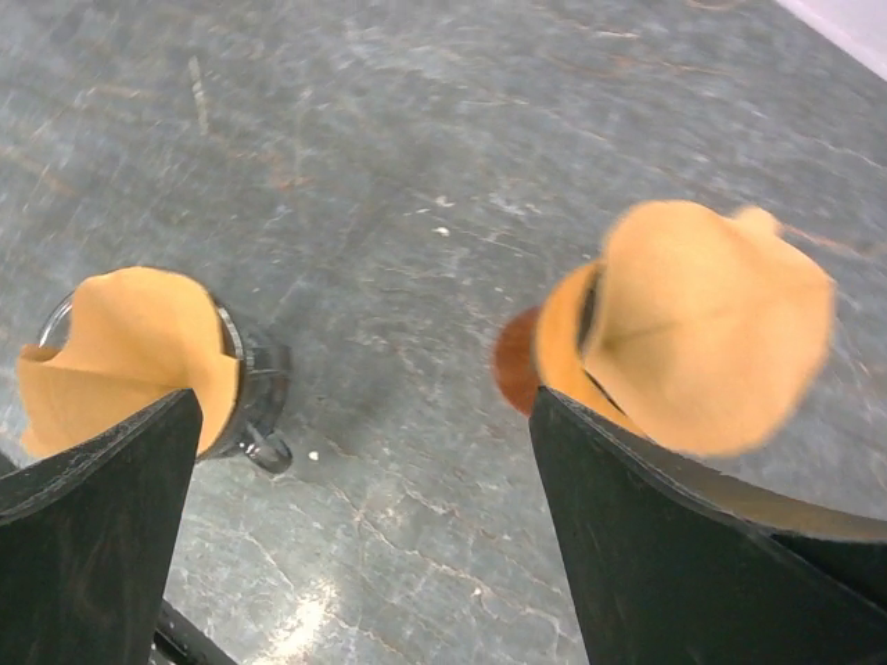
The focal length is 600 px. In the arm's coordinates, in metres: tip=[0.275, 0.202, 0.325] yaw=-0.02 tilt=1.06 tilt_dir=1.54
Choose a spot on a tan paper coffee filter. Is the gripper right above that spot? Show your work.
Tan paper coffee filter: at (143, 349)
Where the gripper would land: (359, 427)
Offset right in the image ≈ -0.113 m
Offset up in the image ≈ 0.038 m
Image right, in the arm's axes = (cos(yaw), sin(yaw)) = (cos(-0.02), sin(-0.02)) = (1.000, -0.020)
Image up, in the arm's axes = (-sin(yaw), cos(yaw)) = (0.020, 1.000)
Move = offset right × image right + offset up × image up = -0.113 × (1.000, -0.020) + 0.038 × (0.020, 1.000) = (-0.112, 0.040) m
New position = tip + move = (0.275, 0.202) + (-0.112, 0.040) = (0.163, 0.242) m
Distance to move = √((-0.112)² + 0.040²) = 0.119 m
Lined up (within 0.02 m)? 0.119 ≥ 0.02, so no
